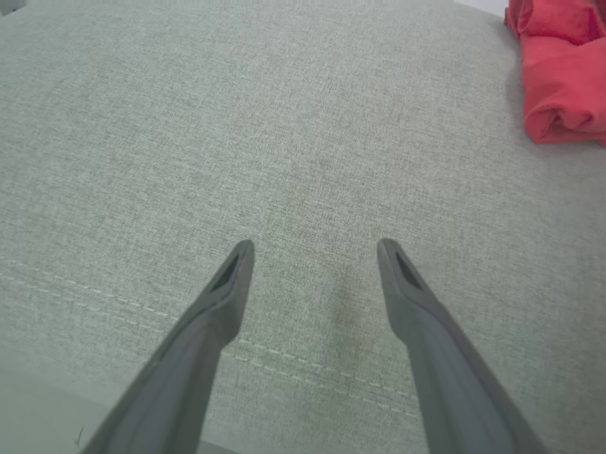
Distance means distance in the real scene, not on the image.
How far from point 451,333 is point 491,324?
87 mm

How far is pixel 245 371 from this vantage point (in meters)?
0.122

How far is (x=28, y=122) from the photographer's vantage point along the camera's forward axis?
16.5 cm

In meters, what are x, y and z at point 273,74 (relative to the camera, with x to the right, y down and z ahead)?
(-0.018, -0.096, 0.194)

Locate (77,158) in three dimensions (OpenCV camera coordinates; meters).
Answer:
(-0.114, -0.035, 0.156)

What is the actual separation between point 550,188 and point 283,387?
181 millimetres

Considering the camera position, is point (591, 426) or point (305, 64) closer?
point (591, 426)

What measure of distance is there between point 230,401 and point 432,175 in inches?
5.83

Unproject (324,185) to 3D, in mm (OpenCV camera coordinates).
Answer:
(11, -22, 157)

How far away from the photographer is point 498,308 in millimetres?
135

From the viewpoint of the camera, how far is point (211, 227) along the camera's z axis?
0.145m

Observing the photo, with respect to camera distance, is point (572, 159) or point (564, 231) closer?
point (564, 231)

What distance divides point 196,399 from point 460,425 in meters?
0.054

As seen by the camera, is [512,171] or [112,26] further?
[112,26]

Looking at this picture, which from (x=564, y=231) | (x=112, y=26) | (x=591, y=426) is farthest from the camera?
(x=112, y=26)

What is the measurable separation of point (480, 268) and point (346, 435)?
0.098 meters

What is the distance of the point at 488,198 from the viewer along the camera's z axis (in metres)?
0.161

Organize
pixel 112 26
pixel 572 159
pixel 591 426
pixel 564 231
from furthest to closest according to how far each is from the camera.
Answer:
1. pixel 112 26
2. pixel 572 159
3. pixel 564 231
4. pixel 591 426

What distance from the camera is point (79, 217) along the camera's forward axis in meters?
0.144

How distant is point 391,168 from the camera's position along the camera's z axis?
16.5 centimetres

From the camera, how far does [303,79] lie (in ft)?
0.638

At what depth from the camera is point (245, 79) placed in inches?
7.47

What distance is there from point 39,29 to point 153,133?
14.2cm
